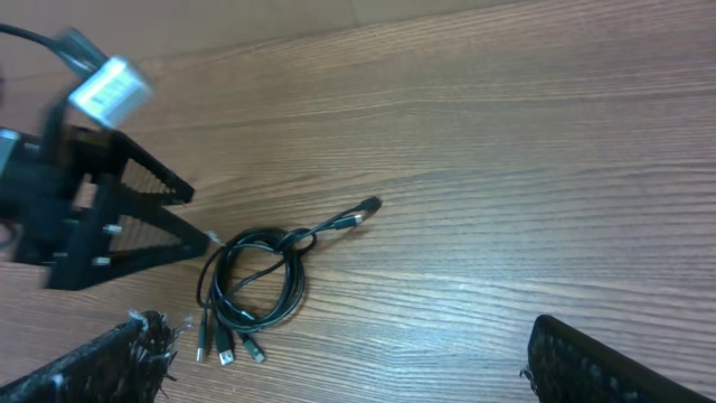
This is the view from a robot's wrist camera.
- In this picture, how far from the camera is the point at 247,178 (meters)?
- 0.492 meters
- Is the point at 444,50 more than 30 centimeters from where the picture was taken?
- yes
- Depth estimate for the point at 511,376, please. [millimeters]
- 317 millimeters
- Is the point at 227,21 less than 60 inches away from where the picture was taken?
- yes
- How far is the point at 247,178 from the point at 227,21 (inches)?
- 11.0 inches
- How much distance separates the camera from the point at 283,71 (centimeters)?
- 56.1 centimeters
